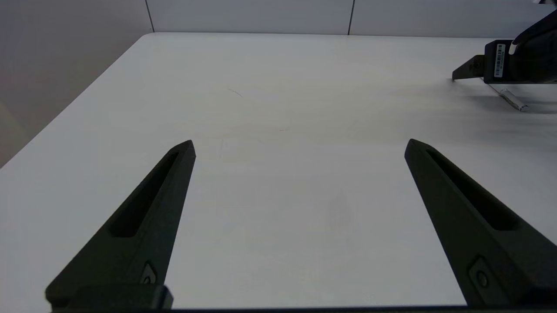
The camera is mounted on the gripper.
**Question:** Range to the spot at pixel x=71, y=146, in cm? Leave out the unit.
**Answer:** 31.3

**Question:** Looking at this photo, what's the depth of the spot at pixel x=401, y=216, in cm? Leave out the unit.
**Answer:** 24.6

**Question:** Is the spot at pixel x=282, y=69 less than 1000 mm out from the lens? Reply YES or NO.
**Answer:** YES

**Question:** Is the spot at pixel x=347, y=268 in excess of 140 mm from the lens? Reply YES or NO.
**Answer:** YES

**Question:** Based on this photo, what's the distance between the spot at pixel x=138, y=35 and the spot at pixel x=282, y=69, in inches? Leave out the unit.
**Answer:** 14.2

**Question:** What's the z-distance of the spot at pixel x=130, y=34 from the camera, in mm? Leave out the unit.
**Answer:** 607

